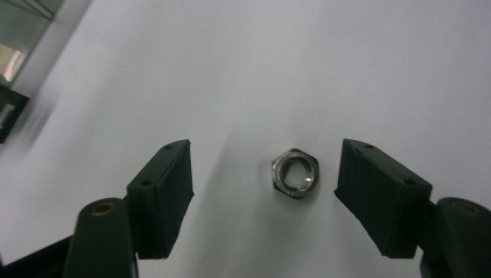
> Grasp planning: width of the shiny steel hex nut at (293,155)? Round it.
2 centimeters
> Can you tell how far the shiny steel hex nut at (293,155) is from the camera? Round it.
12 centimeters
